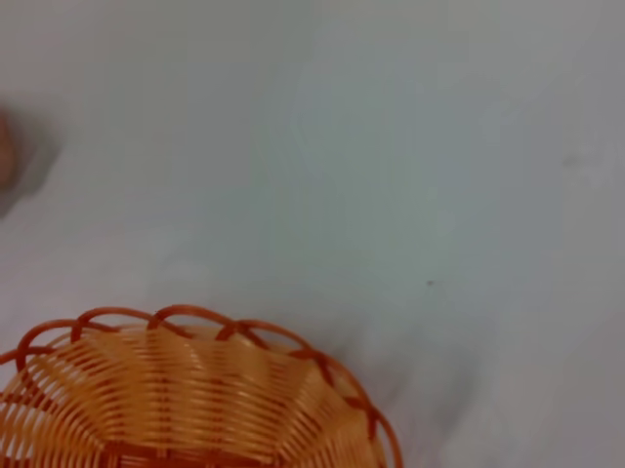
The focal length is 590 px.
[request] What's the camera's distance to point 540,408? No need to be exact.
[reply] 23 centimetres
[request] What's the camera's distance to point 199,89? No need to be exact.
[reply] 30 centimetres
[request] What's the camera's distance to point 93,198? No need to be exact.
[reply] 29 centimetres
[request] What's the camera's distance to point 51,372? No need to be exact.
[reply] 25 centimetres
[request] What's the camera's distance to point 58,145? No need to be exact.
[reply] 30 centimetres
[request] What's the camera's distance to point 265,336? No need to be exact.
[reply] 26 centimetres
